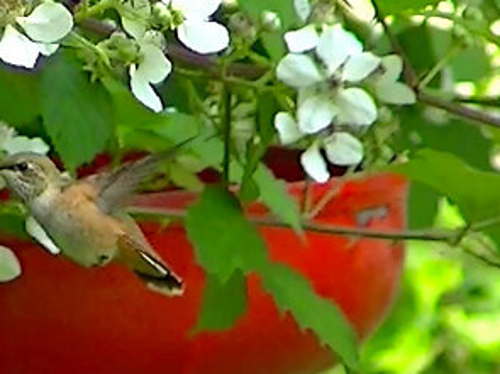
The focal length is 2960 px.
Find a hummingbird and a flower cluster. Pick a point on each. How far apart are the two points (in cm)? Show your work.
Hummingbird: pixel (90, 214), depth ≈ 93.9 cm
Flower cluster: pixel (334, 95), depth ≈ 96.2 cm
Offset across the image ≈ 8.8 cm
Depth offset = 96.2 − 93.9 = 2.3 cm
Total distance = √(offset across the image² + depth offset²) = √(8.8² + 2.3²) = 9.1 cm
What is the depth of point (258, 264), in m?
0.974
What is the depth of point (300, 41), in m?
0.948
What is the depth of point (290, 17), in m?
0.952
